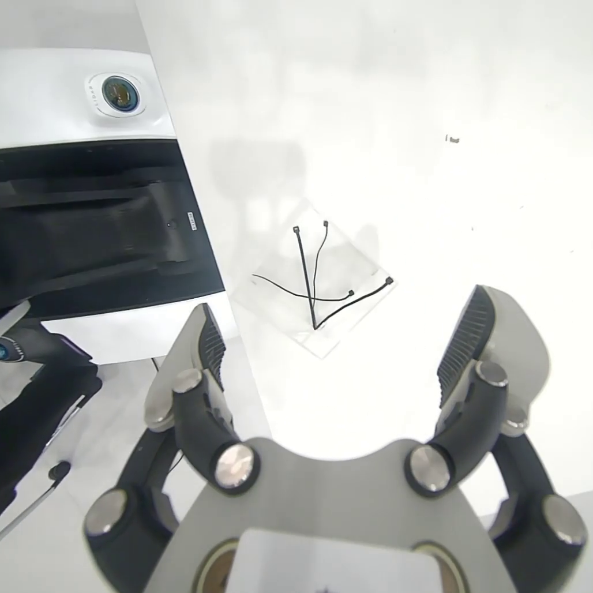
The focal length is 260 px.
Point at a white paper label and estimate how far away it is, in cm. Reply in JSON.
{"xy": [276, 570], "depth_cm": 4.3}
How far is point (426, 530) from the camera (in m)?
0.05
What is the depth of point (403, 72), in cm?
19.0
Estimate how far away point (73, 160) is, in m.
0.46
